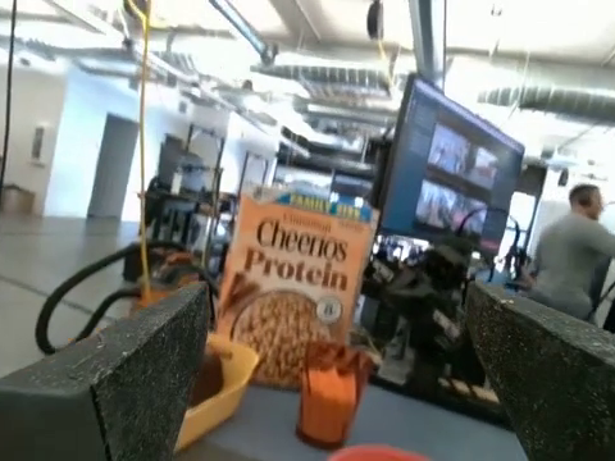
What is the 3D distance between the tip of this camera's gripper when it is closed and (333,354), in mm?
476

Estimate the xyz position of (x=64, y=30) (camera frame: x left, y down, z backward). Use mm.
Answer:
(2697, -2225, -4563)

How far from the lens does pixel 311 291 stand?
0.625 m

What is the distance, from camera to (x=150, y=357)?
0.238 ft

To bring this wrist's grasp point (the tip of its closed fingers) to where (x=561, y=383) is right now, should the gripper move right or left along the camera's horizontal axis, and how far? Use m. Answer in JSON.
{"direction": "right", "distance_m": 0.037}

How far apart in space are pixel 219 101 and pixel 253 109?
15.53 inches

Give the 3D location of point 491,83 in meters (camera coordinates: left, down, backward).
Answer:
(-1.662, -1.328, -3.760)

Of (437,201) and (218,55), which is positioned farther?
(218,55)

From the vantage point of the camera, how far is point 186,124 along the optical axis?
4.811 meters

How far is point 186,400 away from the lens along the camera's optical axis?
0.302 ft

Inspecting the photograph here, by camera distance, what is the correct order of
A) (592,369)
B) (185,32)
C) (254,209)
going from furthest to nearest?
(185,32) → (254,209) → (592,369)

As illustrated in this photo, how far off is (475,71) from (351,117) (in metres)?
1.432

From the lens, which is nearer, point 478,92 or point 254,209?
point 254,209

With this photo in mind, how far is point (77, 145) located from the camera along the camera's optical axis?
501.9 cm

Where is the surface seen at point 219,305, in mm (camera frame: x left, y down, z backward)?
(131, 112, -616)

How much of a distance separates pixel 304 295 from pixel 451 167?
75.5 centimetres

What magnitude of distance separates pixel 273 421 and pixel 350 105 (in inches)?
179.16

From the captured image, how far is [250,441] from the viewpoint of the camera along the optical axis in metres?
0.478

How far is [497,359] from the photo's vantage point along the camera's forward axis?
0.094 meters

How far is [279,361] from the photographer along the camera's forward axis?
0.621 m

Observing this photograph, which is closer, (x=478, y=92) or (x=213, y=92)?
(x=478, y=92)

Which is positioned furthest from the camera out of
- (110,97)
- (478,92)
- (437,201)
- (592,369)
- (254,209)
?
(110,97)

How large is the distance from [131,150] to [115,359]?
5.762 m

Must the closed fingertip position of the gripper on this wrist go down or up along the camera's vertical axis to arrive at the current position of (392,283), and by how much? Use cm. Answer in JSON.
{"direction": "down", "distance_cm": 5.3}

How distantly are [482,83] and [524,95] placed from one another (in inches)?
15.27

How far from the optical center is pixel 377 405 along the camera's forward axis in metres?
0.652

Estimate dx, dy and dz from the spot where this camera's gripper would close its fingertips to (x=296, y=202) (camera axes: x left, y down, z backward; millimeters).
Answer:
(25, -60, -491)
